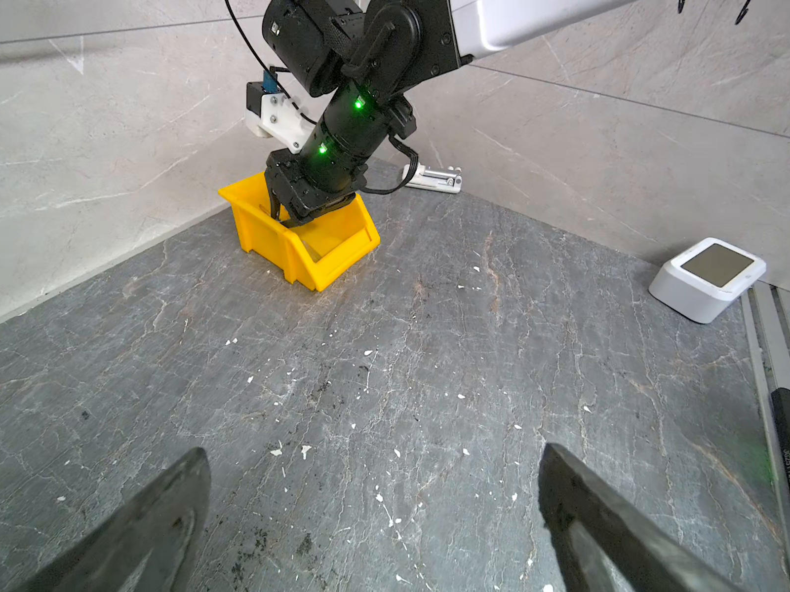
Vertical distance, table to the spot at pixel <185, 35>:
8.8 in
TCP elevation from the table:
8.1 in
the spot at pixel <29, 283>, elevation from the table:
0.7 in
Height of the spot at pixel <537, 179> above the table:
1.8 in
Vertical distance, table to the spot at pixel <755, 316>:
0.0 in
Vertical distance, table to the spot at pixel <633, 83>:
8.0 in
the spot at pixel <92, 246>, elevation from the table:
1.0 in
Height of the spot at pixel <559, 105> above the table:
6.3 in
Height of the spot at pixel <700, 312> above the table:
0.6 in
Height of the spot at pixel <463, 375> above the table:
0.0 in
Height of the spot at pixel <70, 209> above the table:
3.0 in
